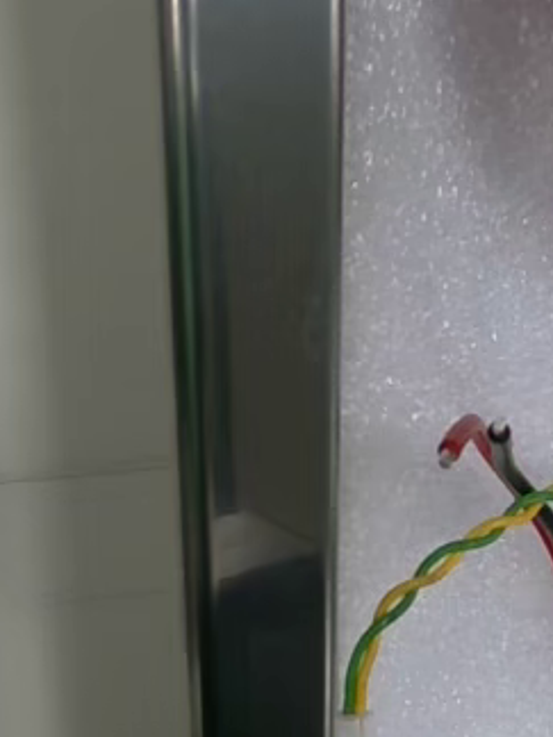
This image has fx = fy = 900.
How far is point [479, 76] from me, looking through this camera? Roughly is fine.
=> approx. 12 centimeters
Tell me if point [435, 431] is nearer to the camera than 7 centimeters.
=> nope
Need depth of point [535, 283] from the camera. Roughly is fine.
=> approx. 13 centimeters
